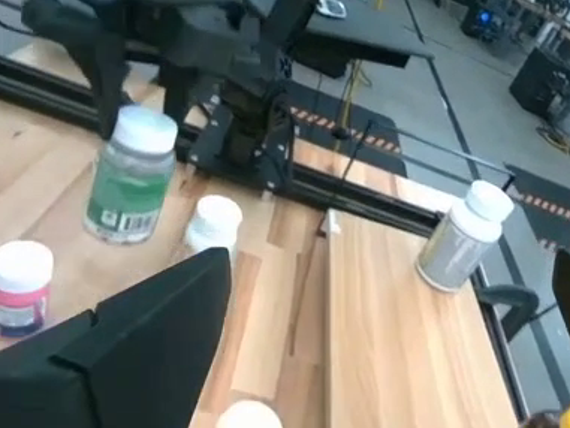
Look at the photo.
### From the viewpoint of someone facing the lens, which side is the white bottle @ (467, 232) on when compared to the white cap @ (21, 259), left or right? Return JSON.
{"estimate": "left"}

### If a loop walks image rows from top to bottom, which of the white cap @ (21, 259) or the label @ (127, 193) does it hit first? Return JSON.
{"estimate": "the label"}

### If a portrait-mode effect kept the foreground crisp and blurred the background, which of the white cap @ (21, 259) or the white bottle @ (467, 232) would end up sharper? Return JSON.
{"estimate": "the white cap"}

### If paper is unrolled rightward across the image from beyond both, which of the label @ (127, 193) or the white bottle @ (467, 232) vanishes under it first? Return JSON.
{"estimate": "the label"}

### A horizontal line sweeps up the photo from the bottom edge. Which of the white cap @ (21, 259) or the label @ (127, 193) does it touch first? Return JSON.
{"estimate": "the white cap"}

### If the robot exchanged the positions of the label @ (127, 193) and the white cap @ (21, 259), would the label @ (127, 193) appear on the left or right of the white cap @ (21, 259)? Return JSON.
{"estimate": "left"}

